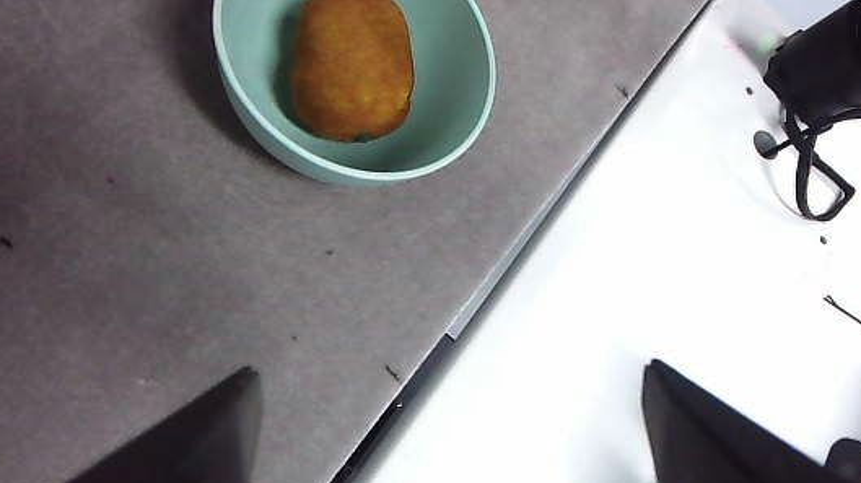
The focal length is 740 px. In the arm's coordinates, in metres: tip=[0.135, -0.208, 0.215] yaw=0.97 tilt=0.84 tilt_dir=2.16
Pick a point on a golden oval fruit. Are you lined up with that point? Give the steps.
Golden oval fruit: at (352, 62)
Going straight down, the gripper lands at: (267, 467)
Gap right in the picture ≈ 0.013 m
Gap up in the picture ≈ 0.157 m
Picture right, in the arm's axes = (cos(yaw), sin(yaw)) = (cos(0.97), sin(0.97)) = (0.565, 0.825)
Picture up, in the arm's axes = (-sin(yaw), cos(yaw)) = (-0.825, 0.565)
Move = gap right × picture right + gap up × picture up = 0.013 × (0.565, 0.825) + 0.157 × (-0.825, 0.565) = (-0.122, 0.099) m
New position = tip + move = (0.135, -0.208) + (-0.122, 0.099) = (0.013, -0.109) m
Length of the move = √((-0.122)² + 0.099²) = 0.157 m
Lined up (within 0.02 m)? 0.157 ≥ 0.02, so no
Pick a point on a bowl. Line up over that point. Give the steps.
Bowl: at (248, 44)
Going straight down, the gripper lands at: (267, 467)
Gap right in the picture ≈ -0.027 m
Gap up in the picture ≈ 0.176 m
Picture right, in the arm's axes = (cos(yaw), sin(yaw)) = (cos(0.97), sin(0.97)) = (0.565, 0.825)
Picture up, in the arm's axes = (-sin(yaw), cos(yaw)) = (-0.825, 0.565)
Move = gap right × picture right + gap up × picture up = -0.027 × (0.565, 0.825) + 0.176 × (-0.825, 0.565) = (-0.160, 0.077) m
New position = tip + move = (0.135, -0.208) + (-0.160, 0.077) = (-0.025, -0.131) m
Length of the move = √((-0.160)² + 0.077²) = 0.178 m
Lined up already (within 0.02 m)? 0.178 ≥ 0.02, so no
